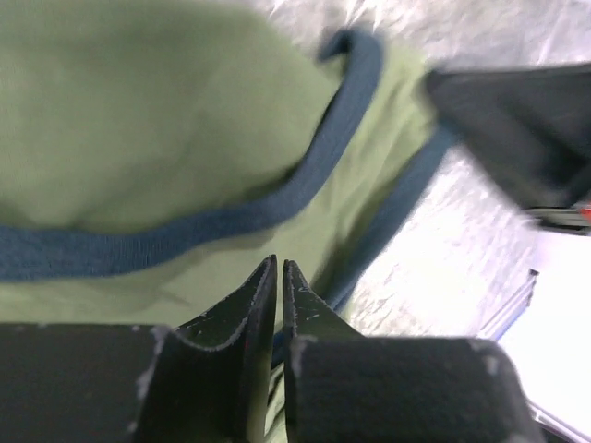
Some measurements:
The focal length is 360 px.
Depth-wise, pixel [199, 334] or pixel [90, 44]: which comes first?

pixel [199, 334]

How far away from the viewer does pixel [161, 111] sit? Report lengths in centimeters. Just the number.

12.2

Which object, pixel [573, 405] or pixel [114, 113], has more distance to the camera?

pixel [573, 405]

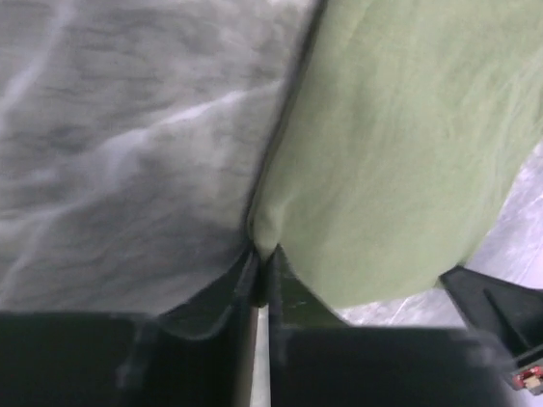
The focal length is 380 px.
Depth-wise, pixel [385, 143] or pixel [393, 206]: which comes first?

pixel [385, 143]

How far away from the viewer does pixel [234, 243] sit? Report lengths in centimeters. Just the number.

14.5

Which object, pixel [5, 147] or pixel [263, 257], has more distance to the camera?

pixel [263, 257]

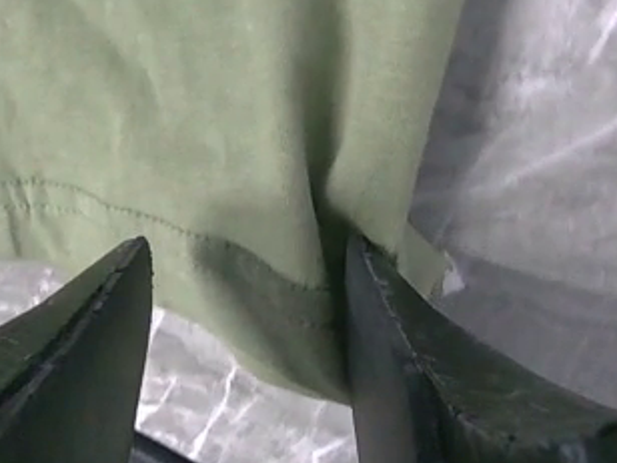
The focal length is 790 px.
Depth-wise, pixel [237, 343] or pixel [601, 105]: which comes first?

pixel [601, 105]

How far away from the viewer does pixel [563, 163] sit? Report lengths in centimeters. Just the number.

13.7

Which object, pixel [161, 173] or pixel [387, 15], has more distance to the camera?

pixel [161, 173]

